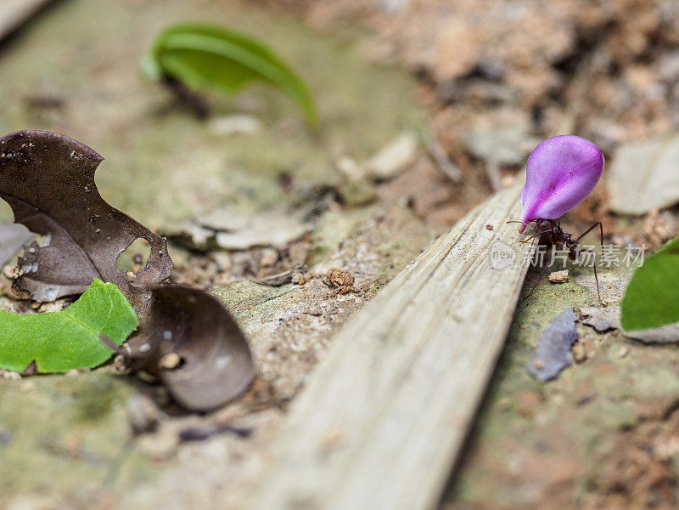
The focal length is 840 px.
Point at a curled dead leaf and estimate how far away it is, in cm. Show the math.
Pixel: (193, 348)
Opposite edges: (151, 291), (236, 396)
Size in pixels = sqrt((236 - 151)^2 + (396 - 291)^2) = 135 px
True size: about 1.2 cm
Distance from the camera = focal length * true size / size in pixels = 840 * 1.2 / 135 = 7.5 cm
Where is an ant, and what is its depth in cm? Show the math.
Pixel: (561, 242)
Opposite edges: (512, 220), (605, 303)
Size in pixels = sqrt((605 - 512)^2 + (303 - 220)^2) = 125 px
True size: about 1.3 cm
Distance from the camera = focal length * true size / size in pixels = 840 * 1.3 / 125 = 8.7 cm
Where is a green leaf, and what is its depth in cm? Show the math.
Pixel: (223, 62)
Opposite edges: (154, 43), (306, 86)
Size in pixels = sqrt((306 - 154)^2 + (86 - 43)^2) = 158 px
True size: about 2.3 cm
Distance from the camera = focal length * true size / size in pixels = 840 * 2.3 / 158 = 12.2 cm
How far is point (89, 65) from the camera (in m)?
0.131
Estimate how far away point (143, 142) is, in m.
0.117
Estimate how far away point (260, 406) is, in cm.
7.2
